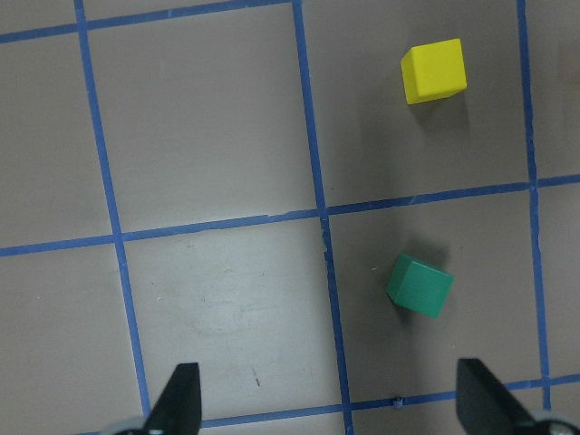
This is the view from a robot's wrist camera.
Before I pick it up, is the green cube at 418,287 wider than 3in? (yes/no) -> No.
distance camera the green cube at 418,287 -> Its depth is about 44.9cm.
